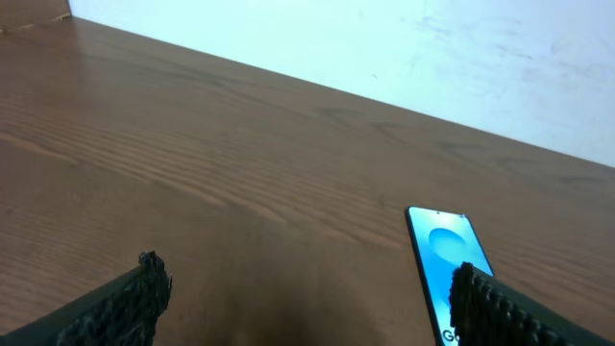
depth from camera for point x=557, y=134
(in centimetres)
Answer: Roughly 55.9 centimetres.
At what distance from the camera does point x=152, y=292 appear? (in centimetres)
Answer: The camera is 9.5 centimetres from point x=152, y=292.
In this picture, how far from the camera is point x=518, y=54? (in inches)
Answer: I'd estimate 19.4 inches.
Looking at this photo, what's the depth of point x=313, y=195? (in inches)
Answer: Depth: 13.5 inches.
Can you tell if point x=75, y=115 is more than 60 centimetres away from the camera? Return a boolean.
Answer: False
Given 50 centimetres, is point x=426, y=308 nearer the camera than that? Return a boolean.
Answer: True
